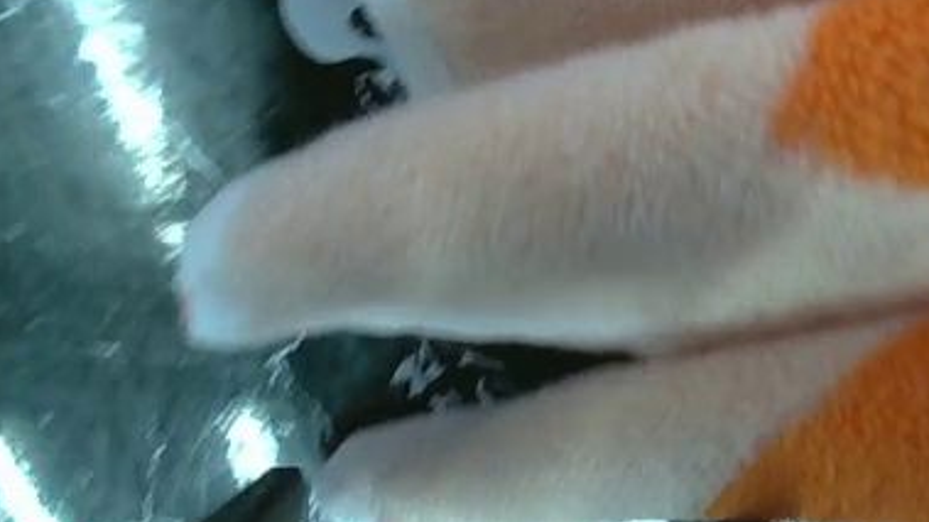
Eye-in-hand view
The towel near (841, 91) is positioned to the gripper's right.
